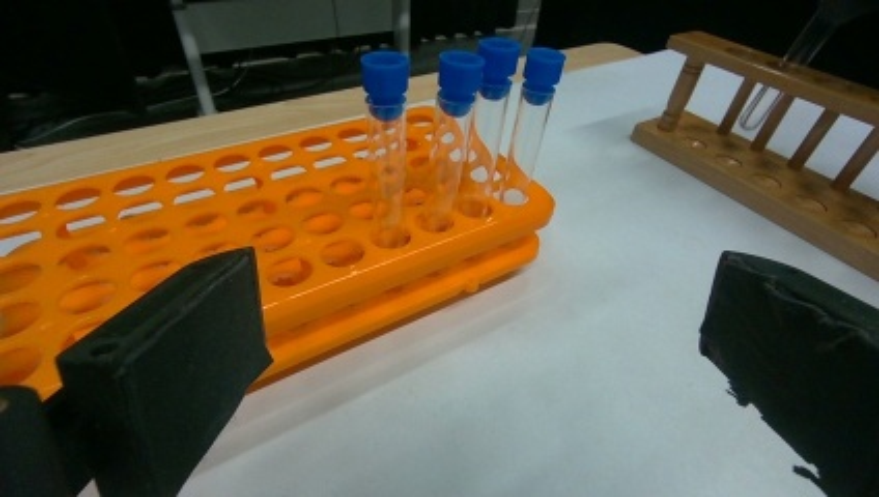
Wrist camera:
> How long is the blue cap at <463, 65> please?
23 mm
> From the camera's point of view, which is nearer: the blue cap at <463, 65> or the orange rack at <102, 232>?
the blue cap
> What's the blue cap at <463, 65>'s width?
14 mm
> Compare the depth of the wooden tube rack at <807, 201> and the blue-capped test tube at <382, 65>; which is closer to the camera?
the blue-capped test tube
